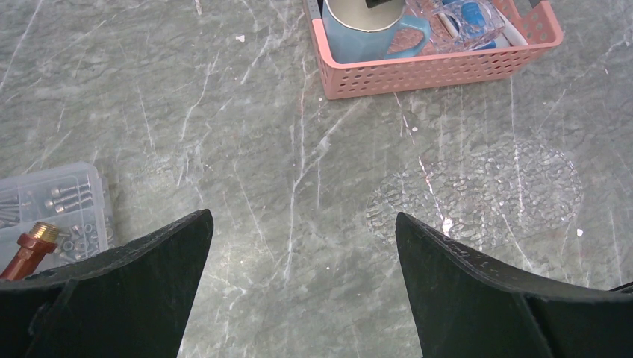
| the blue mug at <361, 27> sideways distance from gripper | right: 1.9 in |
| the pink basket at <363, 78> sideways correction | right: 2.3 in |
